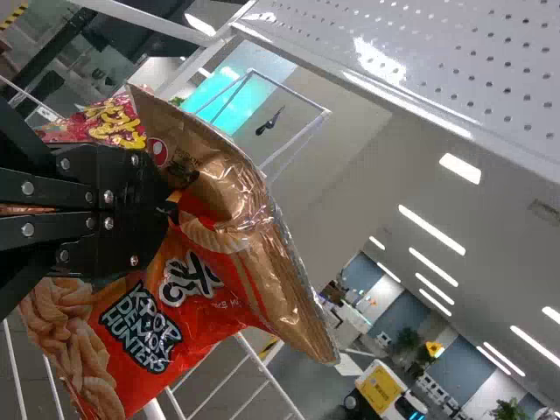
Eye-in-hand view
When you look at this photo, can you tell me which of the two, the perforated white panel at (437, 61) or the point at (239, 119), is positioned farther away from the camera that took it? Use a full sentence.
Comparing how far the perforated white panel at (437, 61) and the point at (239, 119) are from the camera, the farther is the point at (239, 119).
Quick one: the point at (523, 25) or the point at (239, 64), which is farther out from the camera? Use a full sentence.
Ranking the point at (239, 64) and the point at (523, 25) by depth, the farther comes out as the point at (239, 64).
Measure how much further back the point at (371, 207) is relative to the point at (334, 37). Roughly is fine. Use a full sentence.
Taking the point at (334, 37) as the reference, the point at (371, 207) is farther away by 148 cm.
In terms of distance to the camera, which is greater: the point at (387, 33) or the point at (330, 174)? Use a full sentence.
Of the point at (387, 33) and the point at (330, 174), the one farther from the camera is the point at (330, 174).
